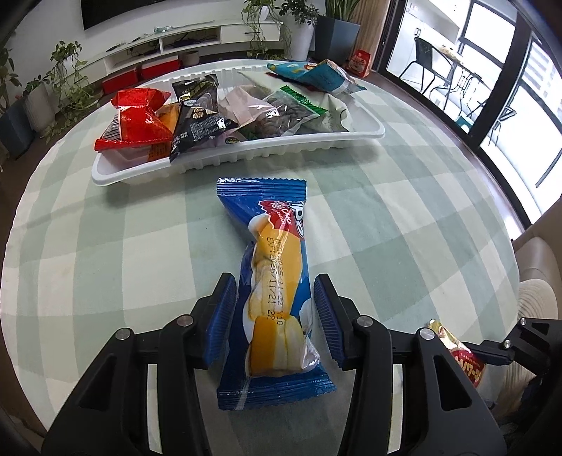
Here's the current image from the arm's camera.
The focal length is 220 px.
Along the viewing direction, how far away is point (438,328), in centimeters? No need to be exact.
12 cm

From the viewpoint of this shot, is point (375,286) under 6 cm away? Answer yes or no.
No

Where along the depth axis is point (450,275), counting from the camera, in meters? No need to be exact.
0.14 m

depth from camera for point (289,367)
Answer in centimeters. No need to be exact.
8 cm

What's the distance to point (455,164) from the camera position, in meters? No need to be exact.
0.24 m

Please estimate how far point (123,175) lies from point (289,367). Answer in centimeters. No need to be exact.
16 cm

